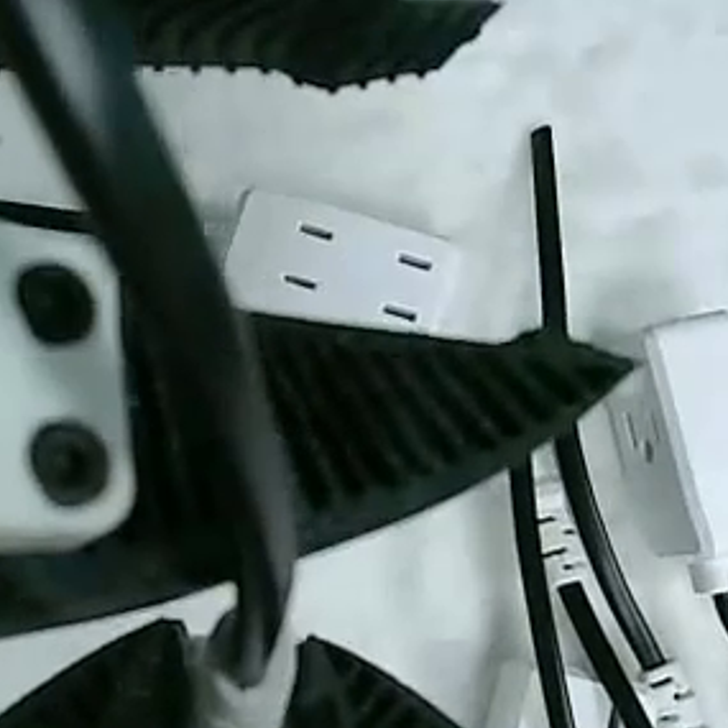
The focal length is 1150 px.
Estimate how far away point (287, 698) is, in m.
0.118
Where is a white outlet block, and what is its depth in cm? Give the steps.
Pixel: (302, 261)
Endpoints: (231, 245), (451, 289)
Apparent size = sqrt((451 - 231)^2 + (289 - 245)^2) = 224 px
True size ≈ 5.0 cm
Depth = focal length * true size / apparent size = 1150 * 5.0 / 224 = 25.7 cm
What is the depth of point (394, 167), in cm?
25.9
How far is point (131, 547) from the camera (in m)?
0.093
